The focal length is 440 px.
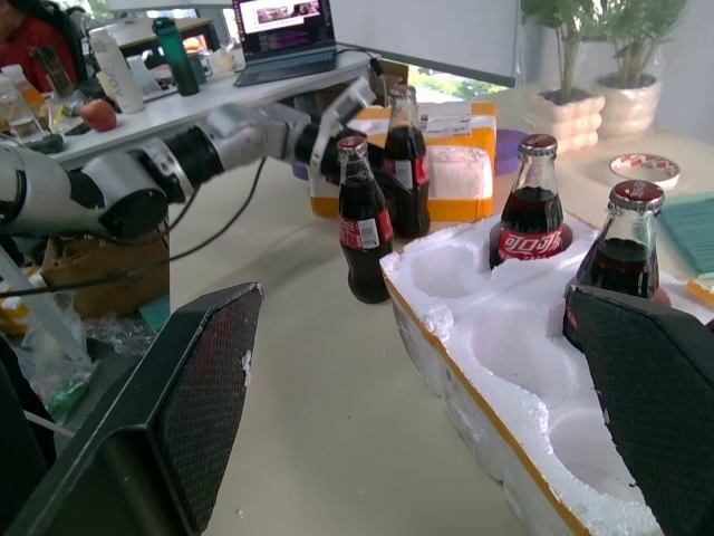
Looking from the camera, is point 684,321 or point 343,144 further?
point 343,144

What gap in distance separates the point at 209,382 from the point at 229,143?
44.0 cm

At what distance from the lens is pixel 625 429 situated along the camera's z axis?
7.9 centimetres

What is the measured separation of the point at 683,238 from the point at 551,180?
234mm

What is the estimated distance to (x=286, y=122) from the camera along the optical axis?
19.25 inches

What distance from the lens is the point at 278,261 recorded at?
555mm

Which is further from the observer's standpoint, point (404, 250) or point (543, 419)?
point (404, 250)

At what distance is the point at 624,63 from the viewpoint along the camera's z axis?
632 millimetres

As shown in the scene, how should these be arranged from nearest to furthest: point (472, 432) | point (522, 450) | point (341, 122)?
point (522, 450) → point (472, 432) → point (341, 122)

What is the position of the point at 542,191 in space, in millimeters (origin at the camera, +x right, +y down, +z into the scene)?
(147, -59, 338)

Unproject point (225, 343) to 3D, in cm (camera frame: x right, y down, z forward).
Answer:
(-2.2, 1.3, 7.8)

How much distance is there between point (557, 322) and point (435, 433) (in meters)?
0.126

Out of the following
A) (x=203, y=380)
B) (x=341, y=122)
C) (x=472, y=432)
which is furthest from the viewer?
(x=341, y=122)

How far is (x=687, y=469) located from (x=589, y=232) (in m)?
0.332

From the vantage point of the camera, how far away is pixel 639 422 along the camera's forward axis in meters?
0.075

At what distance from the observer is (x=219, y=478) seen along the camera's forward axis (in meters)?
0.072

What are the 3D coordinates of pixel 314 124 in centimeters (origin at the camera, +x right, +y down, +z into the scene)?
(-4.4, -16.4, 50.0)

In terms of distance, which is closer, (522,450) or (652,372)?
(652,372)

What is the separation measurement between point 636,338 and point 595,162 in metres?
0.650

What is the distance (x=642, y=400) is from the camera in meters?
0.075

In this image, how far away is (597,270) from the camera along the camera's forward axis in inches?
11.01

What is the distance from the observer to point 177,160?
1.482ft

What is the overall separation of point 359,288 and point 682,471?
1.301 ft
